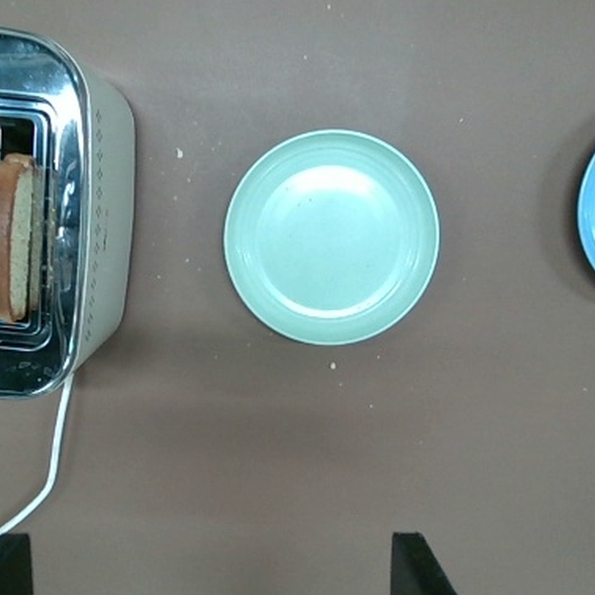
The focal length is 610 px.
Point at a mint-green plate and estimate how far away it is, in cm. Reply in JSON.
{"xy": [332, 222], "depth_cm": 57.6}
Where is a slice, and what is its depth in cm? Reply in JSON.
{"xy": [7, 199], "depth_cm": 36.4}
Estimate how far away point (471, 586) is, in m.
0.658
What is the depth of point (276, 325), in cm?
58.2
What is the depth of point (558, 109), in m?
0.562
